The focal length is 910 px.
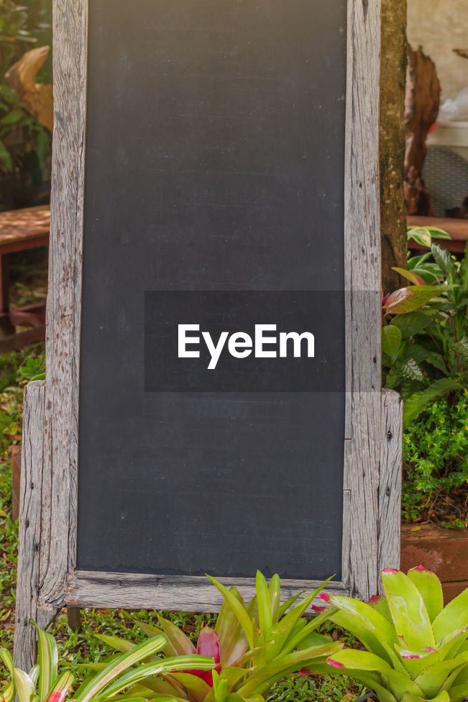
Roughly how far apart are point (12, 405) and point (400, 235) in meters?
2.17

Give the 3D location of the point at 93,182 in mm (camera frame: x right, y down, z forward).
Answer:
(-317, -381, 2044)

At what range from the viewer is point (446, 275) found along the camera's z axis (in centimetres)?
318

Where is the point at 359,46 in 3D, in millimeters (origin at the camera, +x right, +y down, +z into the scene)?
(275, -666, 1976)

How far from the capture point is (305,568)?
2031 millimetres

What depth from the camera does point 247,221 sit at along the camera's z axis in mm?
2026

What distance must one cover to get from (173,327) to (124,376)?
0.16 metres

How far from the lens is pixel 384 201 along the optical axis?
10.4 feet

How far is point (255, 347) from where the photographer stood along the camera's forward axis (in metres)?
2.04

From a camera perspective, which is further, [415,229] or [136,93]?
[415,229]

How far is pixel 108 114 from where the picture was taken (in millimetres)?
2036

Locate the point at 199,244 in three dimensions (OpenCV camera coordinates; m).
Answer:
(-0.08, -0.24, 2.04)

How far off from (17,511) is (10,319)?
7.50 ft

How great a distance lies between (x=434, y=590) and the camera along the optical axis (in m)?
1.90

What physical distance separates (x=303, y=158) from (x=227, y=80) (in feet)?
0.80

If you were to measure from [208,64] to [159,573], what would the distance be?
3.77ft

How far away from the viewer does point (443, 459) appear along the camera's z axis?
2.89 m

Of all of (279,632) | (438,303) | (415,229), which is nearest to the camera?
(279,632)

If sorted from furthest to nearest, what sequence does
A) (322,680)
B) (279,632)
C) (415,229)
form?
1. (415,229)
2. (322,680)
3. (279,632)

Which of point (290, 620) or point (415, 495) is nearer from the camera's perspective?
point (290, 620)

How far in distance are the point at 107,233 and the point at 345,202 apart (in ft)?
1.76

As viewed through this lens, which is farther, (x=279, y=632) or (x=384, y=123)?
(x=384, y=123)

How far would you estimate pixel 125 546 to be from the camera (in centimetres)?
206
